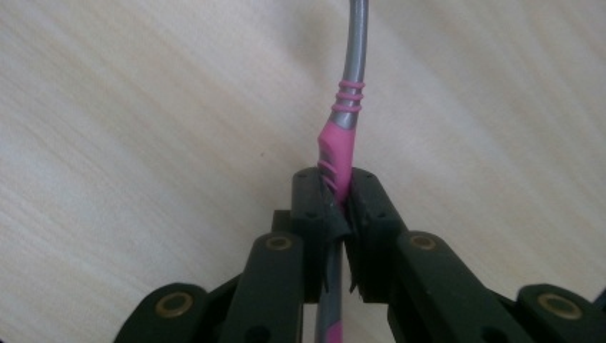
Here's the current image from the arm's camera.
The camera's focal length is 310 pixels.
the brush handle at <339, 152> range from camera (centimetres):
9.0
shallower of the spot at pixel <535, 72> and the spot at pixel <318, 200>:
spot at pixel <318, 200>
the brush handle at <339, 152> / the spot at pixel <185, 216> distance (centimetres):
7.7
